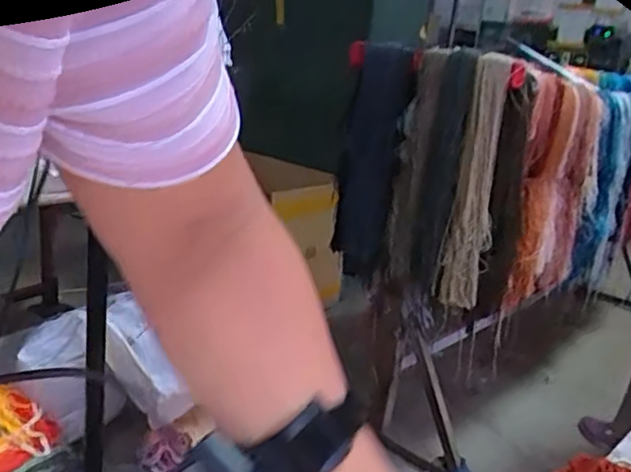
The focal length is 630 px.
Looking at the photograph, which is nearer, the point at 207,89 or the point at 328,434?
the point at 207,89

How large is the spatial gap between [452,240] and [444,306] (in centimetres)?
16.5

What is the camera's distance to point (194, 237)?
1.161 ft

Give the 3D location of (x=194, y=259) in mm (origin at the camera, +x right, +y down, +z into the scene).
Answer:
(-68, 13, 352)

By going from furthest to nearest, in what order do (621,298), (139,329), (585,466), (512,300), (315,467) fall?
(621,298) > (512,300) > (139,329) > (585,466) > (315,467)

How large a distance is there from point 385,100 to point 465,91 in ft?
0.756

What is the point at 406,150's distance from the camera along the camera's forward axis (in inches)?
56.48

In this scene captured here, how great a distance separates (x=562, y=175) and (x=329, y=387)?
133.4cm

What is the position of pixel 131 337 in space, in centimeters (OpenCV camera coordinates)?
(-41.8, 23.2, 142.7)

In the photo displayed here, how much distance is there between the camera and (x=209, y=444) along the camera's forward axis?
1.104 feet

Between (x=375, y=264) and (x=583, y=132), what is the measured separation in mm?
606

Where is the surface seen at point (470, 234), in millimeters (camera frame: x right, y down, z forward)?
(326, -3, 1319)

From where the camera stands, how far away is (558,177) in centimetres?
152.9

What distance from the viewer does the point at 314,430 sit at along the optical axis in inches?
13.50

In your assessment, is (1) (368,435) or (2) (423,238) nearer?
(1) (368,435)

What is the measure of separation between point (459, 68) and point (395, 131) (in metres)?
0.215

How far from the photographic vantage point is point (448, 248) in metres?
1.360

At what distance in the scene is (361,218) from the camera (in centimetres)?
148.8

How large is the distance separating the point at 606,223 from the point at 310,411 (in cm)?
154.5

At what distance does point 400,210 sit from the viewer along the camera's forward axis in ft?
4.767

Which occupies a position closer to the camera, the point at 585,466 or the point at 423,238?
the point at 585,466

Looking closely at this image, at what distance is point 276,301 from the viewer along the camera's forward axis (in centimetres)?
35.7

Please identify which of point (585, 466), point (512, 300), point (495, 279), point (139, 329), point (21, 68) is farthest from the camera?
point (512, 300)
